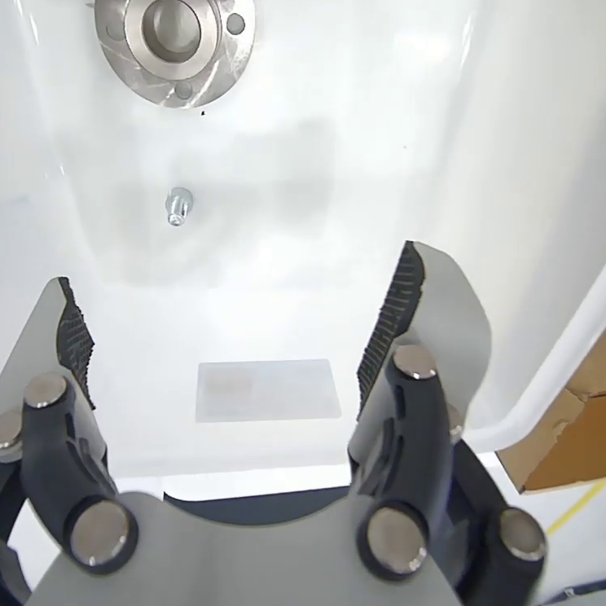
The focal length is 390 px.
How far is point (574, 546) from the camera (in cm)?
286.7
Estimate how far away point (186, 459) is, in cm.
14.9
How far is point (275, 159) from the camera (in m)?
0.18
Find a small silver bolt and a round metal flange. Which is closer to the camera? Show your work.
Small silver bolt: at (178, 207), depth ≈ 17.4 cm
Round metal flange: at (121, 10), depth ≈ 12.9 cm
Compare the depths: 12.9 < 17.4
Answer: round metal flange
